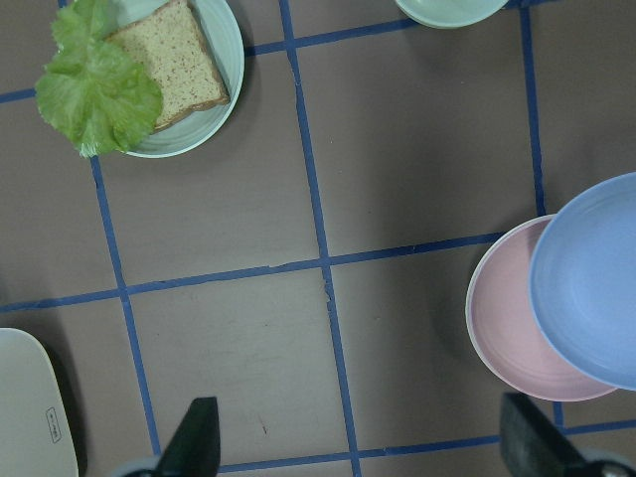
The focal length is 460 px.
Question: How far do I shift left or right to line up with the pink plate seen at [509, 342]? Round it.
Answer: 20 centimetres to the right, roughly.

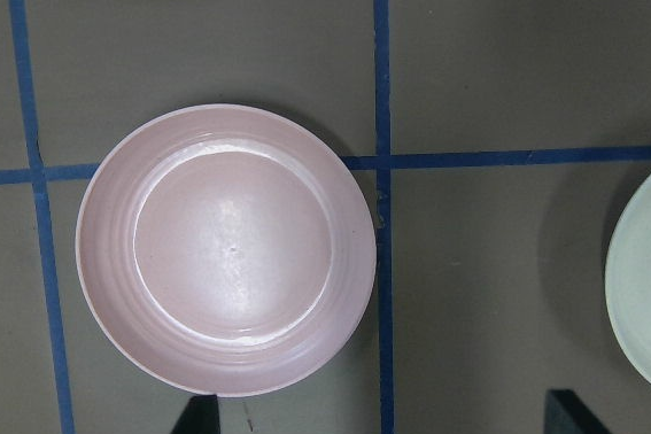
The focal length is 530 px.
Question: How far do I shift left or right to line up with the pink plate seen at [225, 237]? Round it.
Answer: 9 centimetres to the left, roughly.

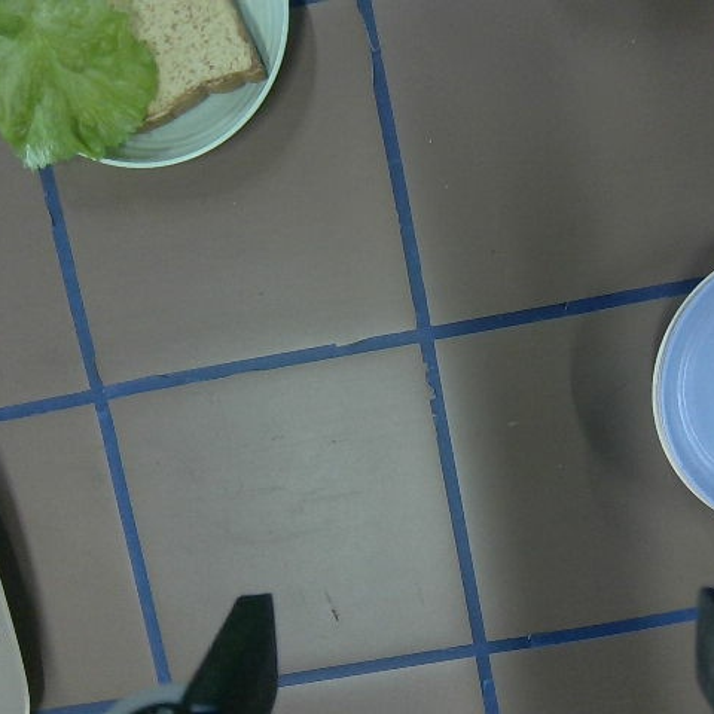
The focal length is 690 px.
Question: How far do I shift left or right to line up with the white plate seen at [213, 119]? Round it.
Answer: 16 centimetres to the left, roughly.

